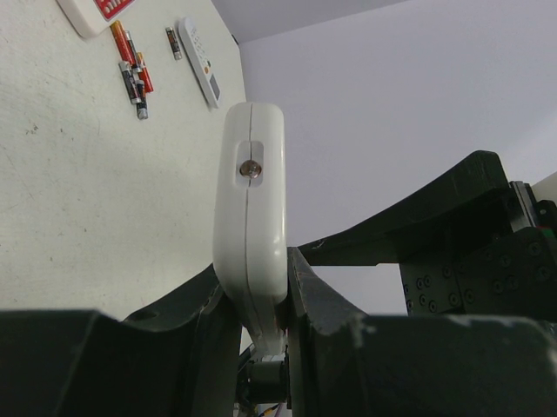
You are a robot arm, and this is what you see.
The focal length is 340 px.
what is distance of the counter at (x=70, y=192) to the camera
1: 92 cm 2: 49 cm 3: 14 cm 4: 26 cm
Answer: 4: 26 cm
what depth is the batteries at (x=130, y=84) at
1: 36 cm 2: 5 cm 3: 10 cm 4: 19 cm
Answer: 1: 36 cm
Report the depth value at the white remote at (x=253, y=200).
1: 4 cm 2: 6 cm 3: 12 cm 4: 8 cm
Answer: 4: 8 cm
hey which is further back, pixel (x=377, y=54) or pixel (x=159, y=261)
1: pixel (x=377, y=54) 2: pixel (x=159, y=261)
Answer: 1: pixel (x=377, y=54)
Let me know the depth of pixel (x=137, y=109).
1: 37 cm 2: 23 cm 3: 61 cm
Answer: 1: 37 cm
Depth to pixel (x=95, y=121), please.
1: 62 cm 2: 30 cm
Answer: 2: 30 cm
